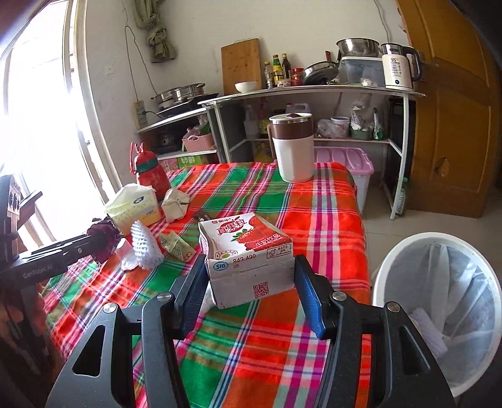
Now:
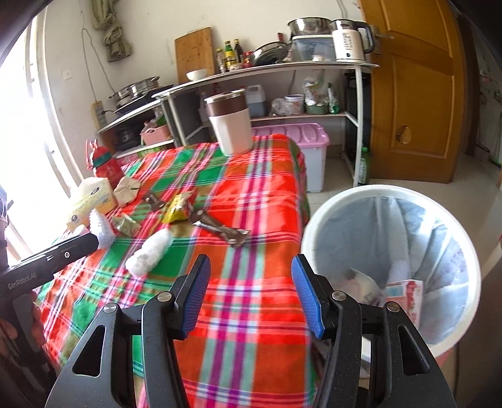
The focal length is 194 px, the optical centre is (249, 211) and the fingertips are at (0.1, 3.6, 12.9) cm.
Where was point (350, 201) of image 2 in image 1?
[411, 248]
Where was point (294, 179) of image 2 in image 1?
[360, 218]
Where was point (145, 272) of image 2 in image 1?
[206, 308]
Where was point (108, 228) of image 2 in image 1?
[155, 247]
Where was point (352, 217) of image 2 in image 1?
[408, 263]
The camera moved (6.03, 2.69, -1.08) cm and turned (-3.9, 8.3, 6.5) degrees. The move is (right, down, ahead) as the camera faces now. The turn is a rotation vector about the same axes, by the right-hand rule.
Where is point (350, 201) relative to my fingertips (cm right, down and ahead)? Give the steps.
Same point in image 1: (411, 248)
Lens distortion: too large to triangulate
Estimated depth ≈ 24.0 cm
Right of the camera ≈ 13.9 cm
Down from the camera ≈ -1.4 cm
From the fingertips = (right, down, depth) - fingertips = (13.9, -1.4, 24.0) - (0.1, 3.6, 12.9) = (13.8, -5.0, 11.1) cm
Between the fingers? no
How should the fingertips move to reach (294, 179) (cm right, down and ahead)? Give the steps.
Same point in image 1: (360, 218)
Lens distortion: too large to triangulate
Estimated depth ≈ 30.6 cm
Right of the camera ≈ 7.3 cm
Down from the camera ≈ -5.3 cm
From the fingertips = (right, down, depth) - fingertips = (7.3, -5.3, 30.6) - (0.1, 3.6, 12.9) = (7.2, -8.9, 17.7) cm
Between the fingers? no
